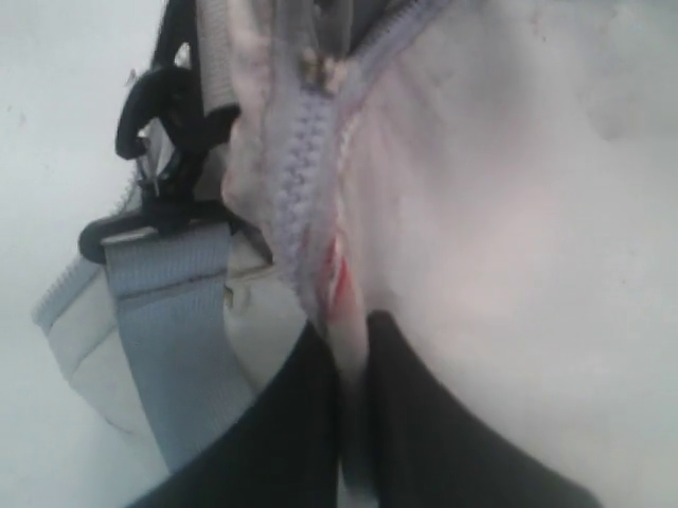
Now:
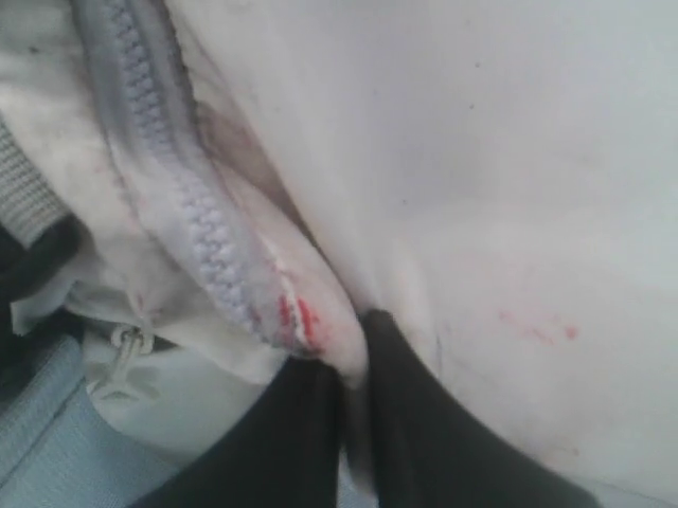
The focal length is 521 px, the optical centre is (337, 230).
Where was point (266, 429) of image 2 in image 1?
on the gripper
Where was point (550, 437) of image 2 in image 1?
out of view
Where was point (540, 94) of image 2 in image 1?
out of view
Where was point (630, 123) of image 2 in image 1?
out of view
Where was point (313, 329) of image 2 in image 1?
moved
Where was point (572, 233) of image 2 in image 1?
out of view
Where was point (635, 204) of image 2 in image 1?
out of view
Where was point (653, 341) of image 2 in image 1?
out of view
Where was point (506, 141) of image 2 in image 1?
out of view
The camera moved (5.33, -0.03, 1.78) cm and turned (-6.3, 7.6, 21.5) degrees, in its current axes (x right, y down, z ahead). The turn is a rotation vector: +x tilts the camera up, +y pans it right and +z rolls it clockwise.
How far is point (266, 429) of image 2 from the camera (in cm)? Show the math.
Same point in image 1: it moves with the camera, so can't triangulate
Depth by eye ≈ 7.7 cm
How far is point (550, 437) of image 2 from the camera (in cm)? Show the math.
Same point in image 1: out of view, so can't triangulate
Depth by eye ≈ 16.7 cm
